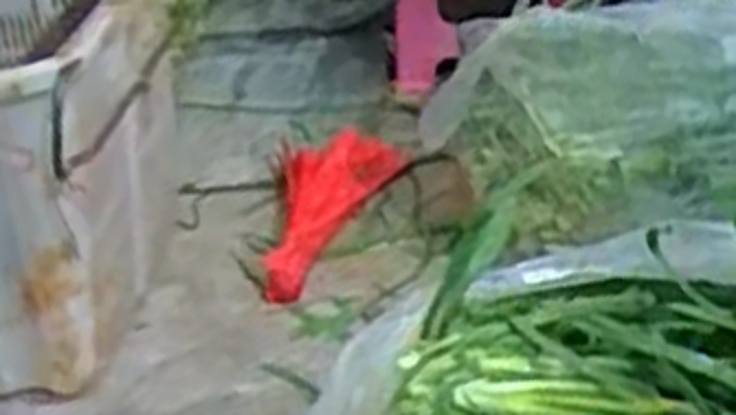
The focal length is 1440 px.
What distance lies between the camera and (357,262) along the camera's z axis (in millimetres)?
1573

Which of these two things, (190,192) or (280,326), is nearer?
(280,326)

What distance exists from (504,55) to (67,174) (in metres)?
0.429

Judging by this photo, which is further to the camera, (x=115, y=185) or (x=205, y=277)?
(x=205, y=277)

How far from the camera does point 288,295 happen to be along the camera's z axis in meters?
1.554

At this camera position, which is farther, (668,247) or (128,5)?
(128,5)

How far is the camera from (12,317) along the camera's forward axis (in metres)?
1.399

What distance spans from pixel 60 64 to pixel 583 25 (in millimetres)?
469

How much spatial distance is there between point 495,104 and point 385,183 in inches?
12.04

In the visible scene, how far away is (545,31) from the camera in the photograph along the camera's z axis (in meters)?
1.328

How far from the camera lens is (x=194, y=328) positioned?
1.532 metres

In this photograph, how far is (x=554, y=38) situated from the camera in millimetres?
1329

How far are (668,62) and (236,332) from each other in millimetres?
537

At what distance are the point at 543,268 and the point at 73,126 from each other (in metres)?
0.637

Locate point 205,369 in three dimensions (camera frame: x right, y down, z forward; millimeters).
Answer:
(-164, 164, 1497)

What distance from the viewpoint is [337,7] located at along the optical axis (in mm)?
2148

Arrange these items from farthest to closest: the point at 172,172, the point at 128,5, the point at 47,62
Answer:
the point at 172,172 > the point at 128,5 > the point at 47,62

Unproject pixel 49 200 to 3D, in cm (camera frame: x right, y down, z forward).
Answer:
(-28.8, -0.7, 133.4)

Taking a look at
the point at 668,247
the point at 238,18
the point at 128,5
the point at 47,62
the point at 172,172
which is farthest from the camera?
the point at 238,18

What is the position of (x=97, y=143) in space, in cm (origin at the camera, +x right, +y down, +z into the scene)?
(-23.7, -5.7, 128.9)

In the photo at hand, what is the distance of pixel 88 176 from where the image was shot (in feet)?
4.324

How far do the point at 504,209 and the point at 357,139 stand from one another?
1.232 ft

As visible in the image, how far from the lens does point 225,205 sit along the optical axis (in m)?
1.787
